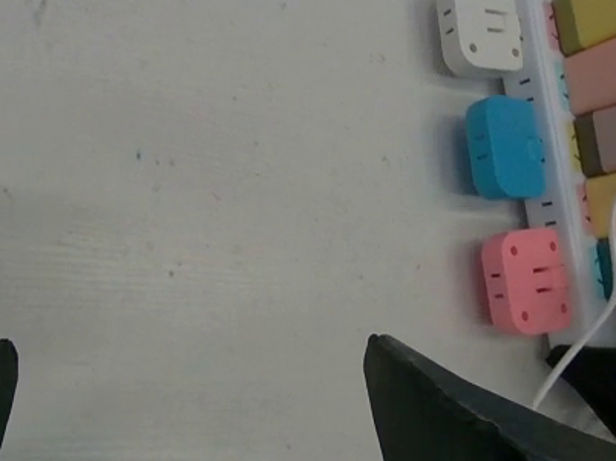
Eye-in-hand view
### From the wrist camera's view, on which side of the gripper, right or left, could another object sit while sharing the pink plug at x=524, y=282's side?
right

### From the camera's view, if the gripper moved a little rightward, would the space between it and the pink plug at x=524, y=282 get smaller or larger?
smaller

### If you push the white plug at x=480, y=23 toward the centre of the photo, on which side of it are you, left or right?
right

